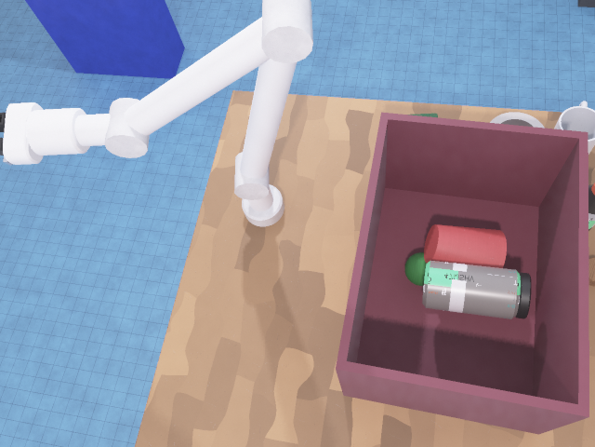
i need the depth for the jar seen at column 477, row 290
approx. 81.8 cm

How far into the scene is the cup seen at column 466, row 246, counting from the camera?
approx. 86.9 cm

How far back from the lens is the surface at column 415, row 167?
approx. 96.5 cm

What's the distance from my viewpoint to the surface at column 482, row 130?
approx. 83.5 cm

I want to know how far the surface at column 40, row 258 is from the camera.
approx. 205.1 cm

